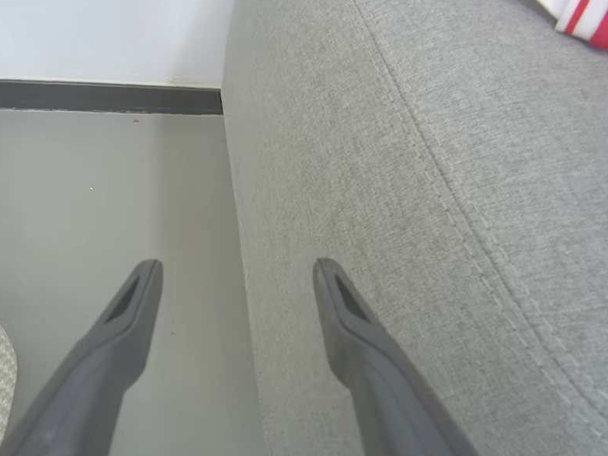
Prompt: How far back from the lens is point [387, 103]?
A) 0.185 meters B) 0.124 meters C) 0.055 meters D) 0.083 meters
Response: A

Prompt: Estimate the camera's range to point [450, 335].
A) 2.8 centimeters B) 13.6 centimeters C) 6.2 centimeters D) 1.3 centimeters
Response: B

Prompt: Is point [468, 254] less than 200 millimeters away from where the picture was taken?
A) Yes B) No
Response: A

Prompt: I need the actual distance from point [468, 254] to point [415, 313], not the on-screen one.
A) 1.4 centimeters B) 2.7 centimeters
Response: B

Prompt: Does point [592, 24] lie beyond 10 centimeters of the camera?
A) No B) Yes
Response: B

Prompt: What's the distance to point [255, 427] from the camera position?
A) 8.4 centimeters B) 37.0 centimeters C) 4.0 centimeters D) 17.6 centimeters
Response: B

